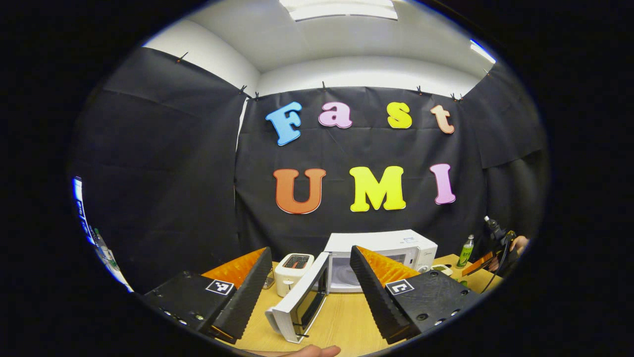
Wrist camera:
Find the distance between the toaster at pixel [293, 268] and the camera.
approximately 0.460 meters
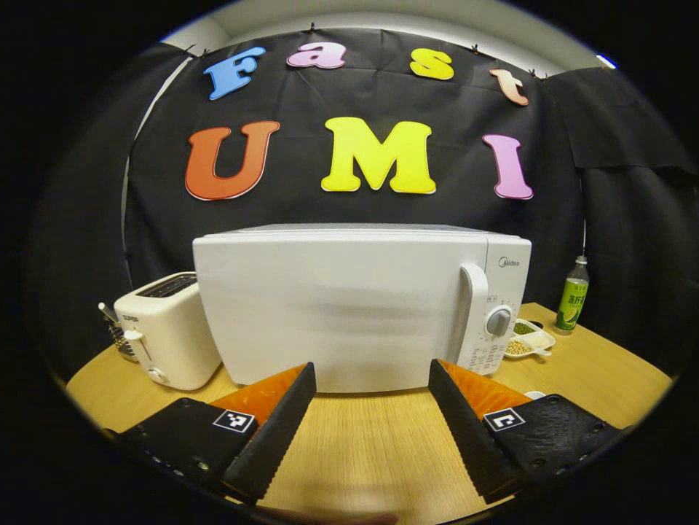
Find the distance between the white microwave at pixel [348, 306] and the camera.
approximately 0.228 meters
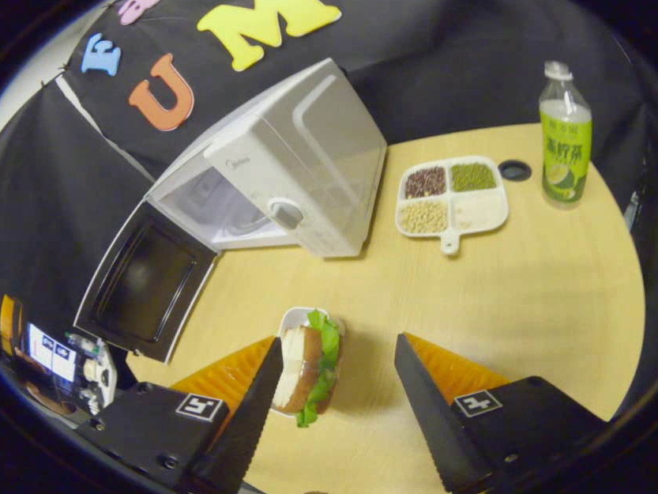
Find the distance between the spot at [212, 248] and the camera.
approximately 0.571 meters
